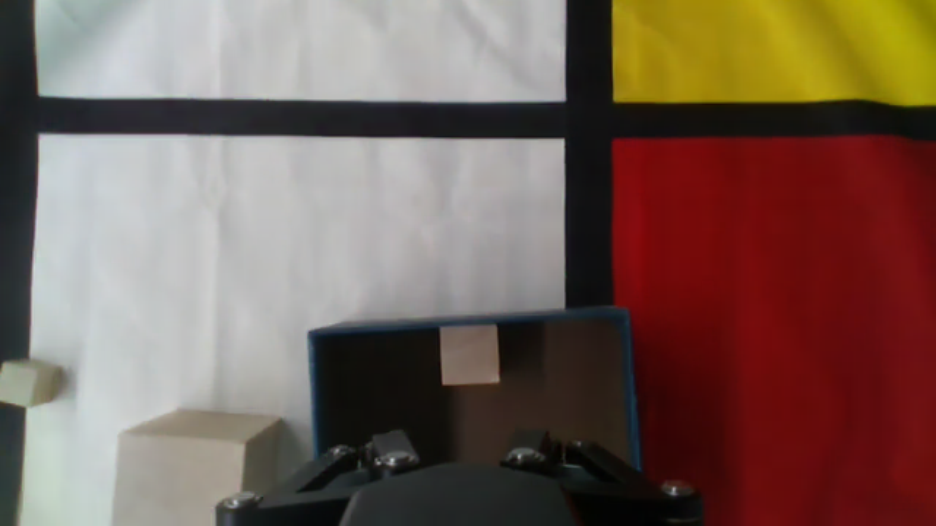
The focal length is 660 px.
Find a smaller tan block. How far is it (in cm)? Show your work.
Location: (27, 383)
Endpoints: (32, 360), (32, 405)
Size in the image = 405 - 360 = 45 px
Real size ≈ 2.3 cm
Depth = focal length × real size / size in the image = 660 × 2.3 / 45 = 33.7 cm
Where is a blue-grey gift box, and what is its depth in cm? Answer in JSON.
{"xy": [335, 383], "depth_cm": 33.5}
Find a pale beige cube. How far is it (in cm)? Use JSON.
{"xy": [198, 460], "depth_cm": 28.9}
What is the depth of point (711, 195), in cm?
35.5
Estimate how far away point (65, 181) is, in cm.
35.0
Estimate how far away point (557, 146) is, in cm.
35.5
